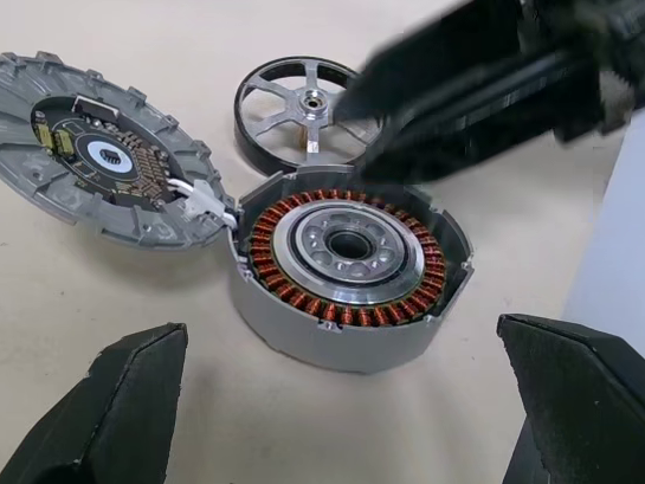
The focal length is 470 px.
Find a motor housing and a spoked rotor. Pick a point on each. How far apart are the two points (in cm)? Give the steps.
Motor housing: at (348, 250), depth: about 15.9 cm
Spoked rotor: at (309, 107), depth: about 20.5 cm
Gap in the image plane: about 6.7 cm
Depth gap = 20.5 - 15.9 = 4.6 cm
Straight-line distance = sqrt(gap in the image plane^2 + depth gap^2) = sqrt(6.7^2 + 4.6^2) = 8.1 cm
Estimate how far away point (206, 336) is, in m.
0.150
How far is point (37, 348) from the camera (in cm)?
13.6
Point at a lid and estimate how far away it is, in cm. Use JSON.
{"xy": [89, 148], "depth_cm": 13.4}
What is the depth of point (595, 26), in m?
0.112
